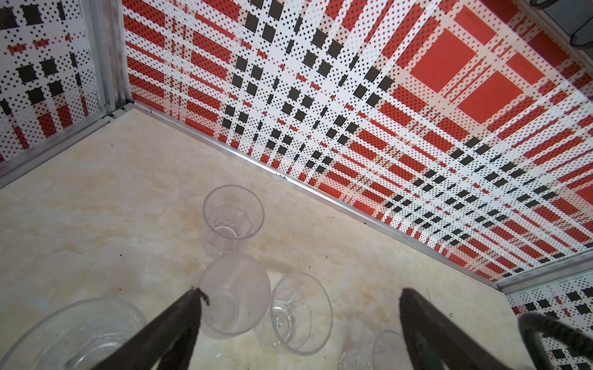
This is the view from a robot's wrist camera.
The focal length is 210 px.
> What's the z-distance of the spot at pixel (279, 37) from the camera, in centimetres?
approx. 35.9 centimetres
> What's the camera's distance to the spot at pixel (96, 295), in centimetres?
approx. 24.3 centimetres
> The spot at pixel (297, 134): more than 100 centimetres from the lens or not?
nope
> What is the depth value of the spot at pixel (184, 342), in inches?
approx. 3.3 inches
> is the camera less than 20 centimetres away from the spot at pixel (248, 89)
nope
